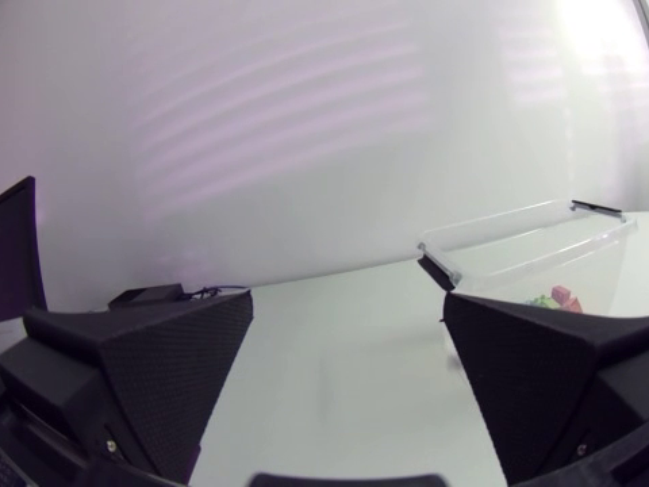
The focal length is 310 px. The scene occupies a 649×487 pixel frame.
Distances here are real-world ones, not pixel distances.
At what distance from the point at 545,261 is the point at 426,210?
1.880 ft

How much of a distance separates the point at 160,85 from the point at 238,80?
0.264 m

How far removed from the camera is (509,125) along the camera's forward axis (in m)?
0.713

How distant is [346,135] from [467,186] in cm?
35.9

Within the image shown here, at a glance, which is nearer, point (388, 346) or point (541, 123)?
point (388, 346)

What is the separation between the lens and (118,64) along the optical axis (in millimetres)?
716

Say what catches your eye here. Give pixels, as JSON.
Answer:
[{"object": "container", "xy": [530, 257]}]

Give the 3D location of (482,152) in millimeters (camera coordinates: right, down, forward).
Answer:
(435, -249, 742)

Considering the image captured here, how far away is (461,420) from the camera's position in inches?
11.28

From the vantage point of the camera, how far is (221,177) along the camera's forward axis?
2.639ft

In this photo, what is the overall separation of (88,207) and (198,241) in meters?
0.486

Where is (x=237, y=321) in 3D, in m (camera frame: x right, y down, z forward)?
(-0.029, 0.026, 0.095)

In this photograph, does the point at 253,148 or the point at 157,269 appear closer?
the point at 253,148

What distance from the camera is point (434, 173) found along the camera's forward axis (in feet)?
2.521

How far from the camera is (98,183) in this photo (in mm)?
830

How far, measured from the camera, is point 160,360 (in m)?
0.058

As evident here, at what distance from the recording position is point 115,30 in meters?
0.679

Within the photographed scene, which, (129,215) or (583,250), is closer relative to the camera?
(583,250)
